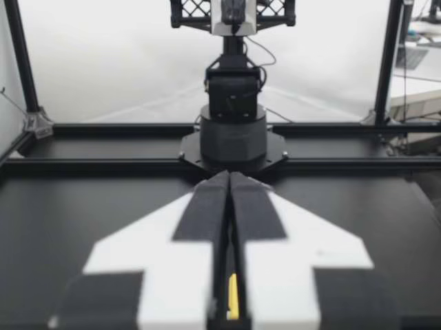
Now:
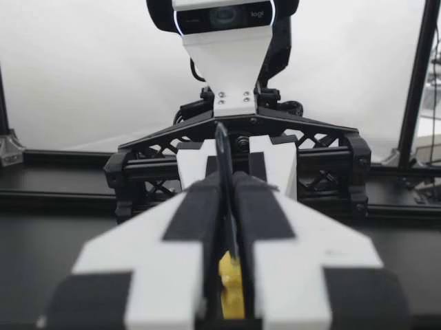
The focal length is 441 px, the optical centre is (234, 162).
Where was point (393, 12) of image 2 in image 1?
out of view
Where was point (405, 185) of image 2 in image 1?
[381, 141]
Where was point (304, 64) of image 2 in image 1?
[291, 38]
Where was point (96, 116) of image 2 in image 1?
[112, 91]
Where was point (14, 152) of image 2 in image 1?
[44, 126]
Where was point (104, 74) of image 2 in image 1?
[117, 54]
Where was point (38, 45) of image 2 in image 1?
[59, 31]
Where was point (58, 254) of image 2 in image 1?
[96, 207]
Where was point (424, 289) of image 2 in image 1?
[384, 222]
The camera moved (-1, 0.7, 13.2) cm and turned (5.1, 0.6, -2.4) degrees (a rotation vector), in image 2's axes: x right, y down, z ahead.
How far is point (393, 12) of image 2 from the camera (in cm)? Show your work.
In image 1: out of view, so can't triangulate
Depth: about 73.3 cm
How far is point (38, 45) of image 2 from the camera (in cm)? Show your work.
In image 1: (59, 31)
Lens distortion: small
With the camera's turn undone = (59, 31) rotated by (-5.1, -0.6, 2.4) degrees = (62, 65)
Parallax in x = 62 - 38 = 24 px
Pixels from centre = 62 - 234 = -172 px
Depth = (focal length * move right - pixels from centre * move ahead) / parallax = (441 * (-1) - (-172) * 13.2) / 24 = (-441 - (-2270.4)) / 24 = 1829.4 / 24 = 76.2 cm
